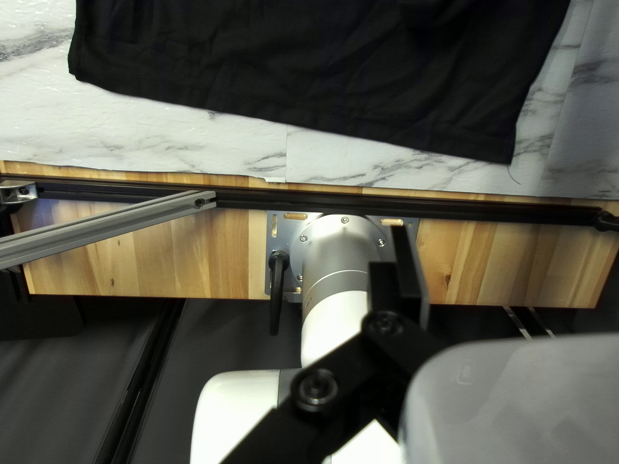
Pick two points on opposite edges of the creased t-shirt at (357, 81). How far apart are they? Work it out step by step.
True size ≈ 46.2 cm
Edges: (86, 81), (532, 81)
Apparent size = 532 - 86 = 446 px
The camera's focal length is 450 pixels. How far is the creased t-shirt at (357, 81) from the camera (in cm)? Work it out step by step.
Depth = focal length * true size / apparent size = 450 * 46.2 / 446 = 46.6 cm
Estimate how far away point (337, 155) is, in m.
0.514
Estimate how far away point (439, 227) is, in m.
0.574
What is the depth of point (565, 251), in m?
0.611
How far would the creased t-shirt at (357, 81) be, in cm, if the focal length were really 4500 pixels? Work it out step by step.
Depth = focal length * true size / apparent size = 4500 * 46.2 / 446 = 466.1 cm
